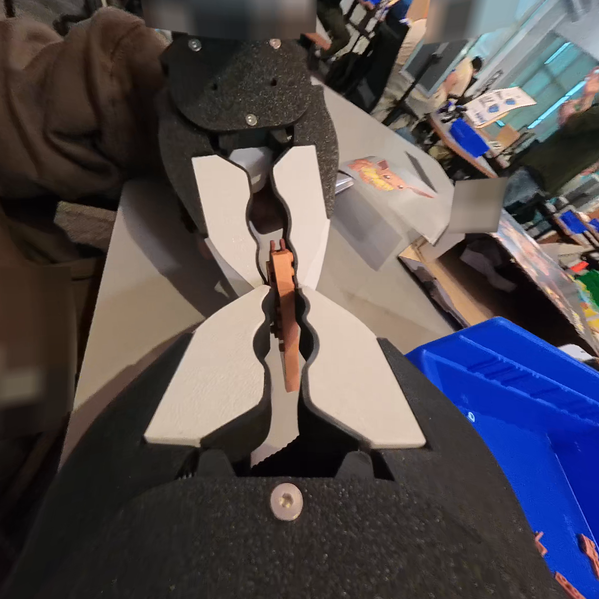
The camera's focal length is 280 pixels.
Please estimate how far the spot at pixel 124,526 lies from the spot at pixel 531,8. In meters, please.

roughly 8.340 meters

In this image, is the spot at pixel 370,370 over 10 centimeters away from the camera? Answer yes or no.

no

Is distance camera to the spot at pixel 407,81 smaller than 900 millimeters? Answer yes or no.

no

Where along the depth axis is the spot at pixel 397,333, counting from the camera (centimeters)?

roughly 30.1 centimeters

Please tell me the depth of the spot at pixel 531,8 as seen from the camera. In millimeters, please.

roughly 5249 millimeters

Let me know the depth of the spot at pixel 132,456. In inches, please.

roughly 2.2 inches

